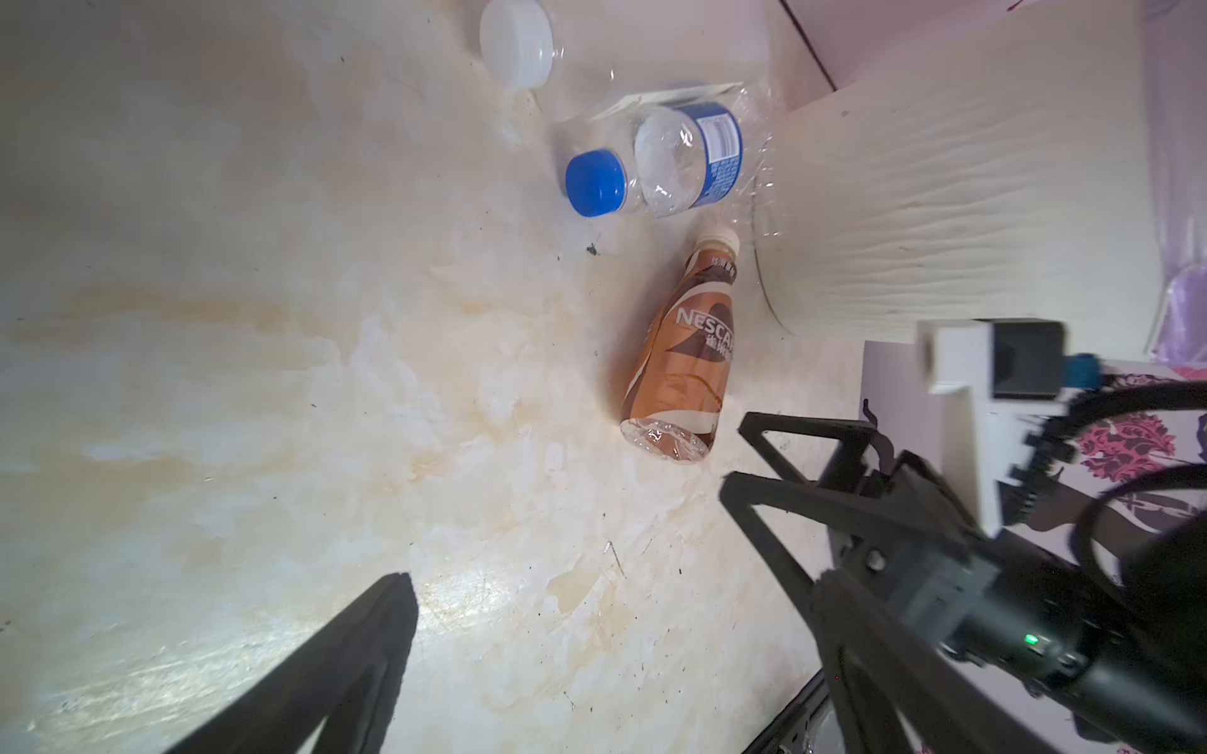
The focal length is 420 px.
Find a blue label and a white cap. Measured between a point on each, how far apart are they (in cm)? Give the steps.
Blue label: pixel (714, 119), depth ~ 24.8 cm
White cap: pixel (513, 29), depth ~ 17.1 cm
Difference across the image ~ 10.1 cm
Depth difference = 24.8 - 17.1 = 7.7 cm
Distance = sqrt(difference across the image**2 + depth difference**2) = sqrt(10.1**2 + 7.7**2) = 12.7 cm
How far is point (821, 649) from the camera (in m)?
0.09
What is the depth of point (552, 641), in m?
0.25
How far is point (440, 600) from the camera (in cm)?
20.1
